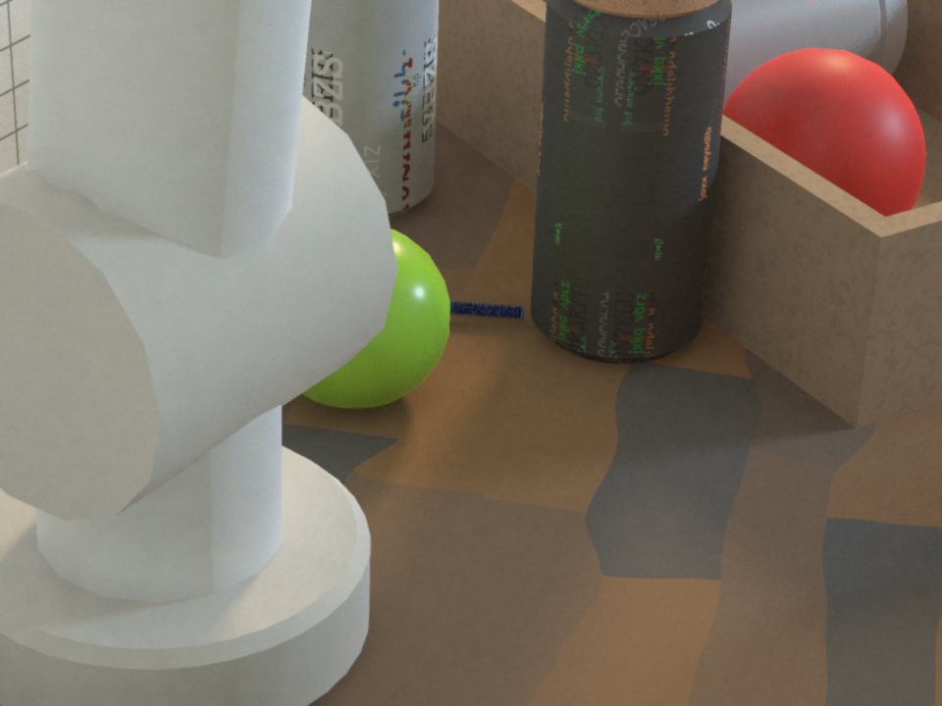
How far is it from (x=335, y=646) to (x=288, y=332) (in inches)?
4.01

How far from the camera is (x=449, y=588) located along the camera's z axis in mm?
787

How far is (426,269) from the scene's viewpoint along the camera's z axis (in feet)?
2.81

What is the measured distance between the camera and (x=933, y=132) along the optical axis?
3.545 ft

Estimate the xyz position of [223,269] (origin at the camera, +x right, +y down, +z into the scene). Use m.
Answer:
(-0.065, -0.022, 0.665)

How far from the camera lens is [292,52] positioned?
0.65 m

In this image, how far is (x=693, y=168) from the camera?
2.860ft

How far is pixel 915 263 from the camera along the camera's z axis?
85.4cm

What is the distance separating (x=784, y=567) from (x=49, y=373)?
0.851 feet

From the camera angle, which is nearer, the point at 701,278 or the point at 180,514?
the point at 180,514

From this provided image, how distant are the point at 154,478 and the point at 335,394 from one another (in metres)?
0.20

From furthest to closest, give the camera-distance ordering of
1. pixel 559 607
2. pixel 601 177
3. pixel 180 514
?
pixel 601 177
pixel 559 607
pixel 180 514

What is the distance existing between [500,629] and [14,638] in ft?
0.49

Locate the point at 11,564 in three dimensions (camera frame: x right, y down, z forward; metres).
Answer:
(-0.133, 0.061, 0.731)

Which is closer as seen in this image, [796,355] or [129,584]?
[129,584]

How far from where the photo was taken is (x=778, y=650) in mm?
766

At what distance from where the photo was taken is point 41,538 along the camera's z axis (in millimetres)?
733

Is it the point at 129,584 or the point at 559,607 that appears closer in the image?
the point at 129,584

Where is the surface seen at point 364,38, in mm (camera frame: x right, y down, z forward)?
(-40, -118, 952)

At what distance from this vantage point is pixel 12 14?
127.2 centimetres

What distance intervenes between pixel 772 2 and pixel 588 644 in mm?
355

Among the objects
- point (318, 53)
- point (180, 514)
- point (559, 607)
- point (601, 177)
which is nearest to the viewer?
point (180, 514)

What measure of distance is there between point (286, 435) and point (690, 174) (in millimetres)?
166
